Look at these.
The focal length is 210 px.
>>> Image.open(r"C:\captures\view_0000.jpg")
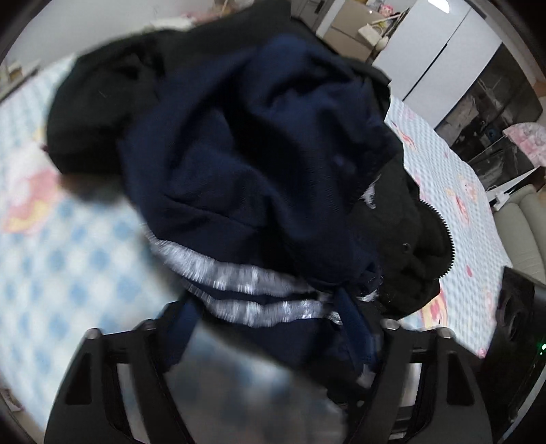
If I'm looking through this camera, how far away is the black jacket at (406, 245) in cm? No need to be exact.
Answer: roughly 17 centimetres
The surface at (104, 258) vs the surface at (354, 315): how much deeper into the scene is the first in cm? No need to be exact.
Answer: roughly 3 centimetres
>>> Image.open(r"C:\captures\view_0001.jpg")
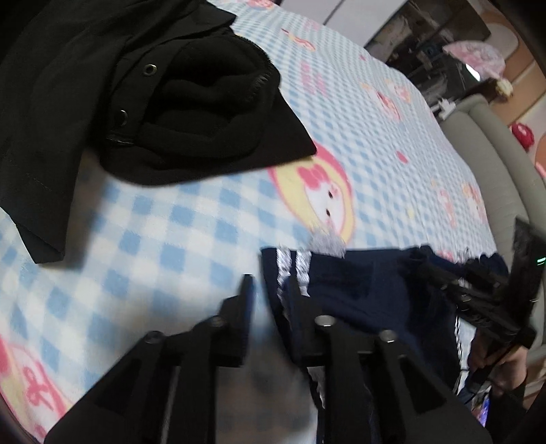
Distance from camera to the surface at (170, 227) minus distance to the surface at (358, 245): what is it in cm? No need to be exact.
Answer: roughly -7 centimetres
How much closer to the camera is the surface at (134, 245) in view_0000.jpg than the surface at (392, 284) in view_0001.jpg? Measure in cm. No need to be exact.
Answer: 5 centimetres
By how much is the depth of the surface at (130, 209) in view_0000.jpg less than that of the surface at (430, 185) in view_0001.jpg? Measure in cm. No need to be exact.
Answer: 27 centimetres
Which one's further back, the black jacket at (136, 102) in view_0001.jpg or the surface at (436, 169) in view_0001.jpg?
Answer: the surface at (436, 169) in view_0001.jpg
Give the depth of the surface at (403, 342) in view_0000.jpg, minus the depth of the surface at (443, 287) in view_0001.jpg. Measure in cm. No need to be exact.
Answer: -8 centimetres
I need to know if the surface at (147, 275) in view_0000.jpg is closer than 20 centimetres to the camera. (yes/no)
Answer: yes
